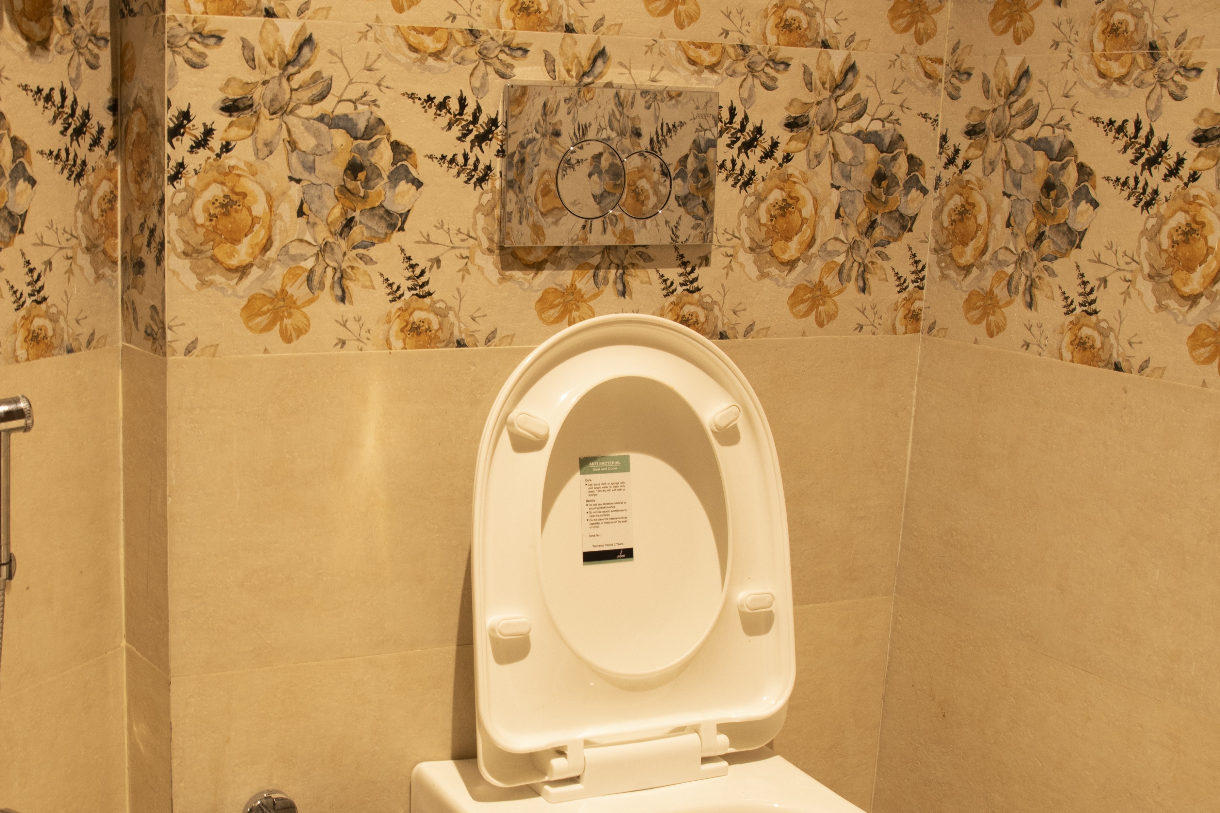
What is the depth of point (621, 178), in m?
1.552
